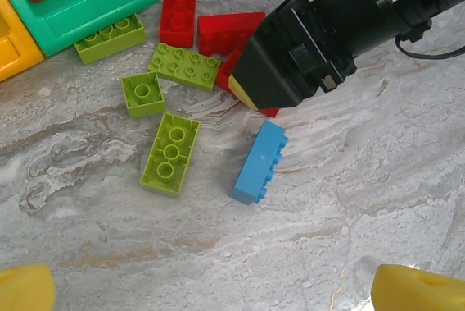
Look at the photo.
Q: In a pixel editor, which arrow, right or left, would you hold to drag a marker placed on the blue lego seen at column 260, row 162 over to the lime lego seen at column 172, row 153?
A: Left
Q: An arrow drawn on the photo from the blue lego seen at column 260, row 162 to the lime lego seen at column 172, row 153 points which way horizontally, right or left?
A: Left
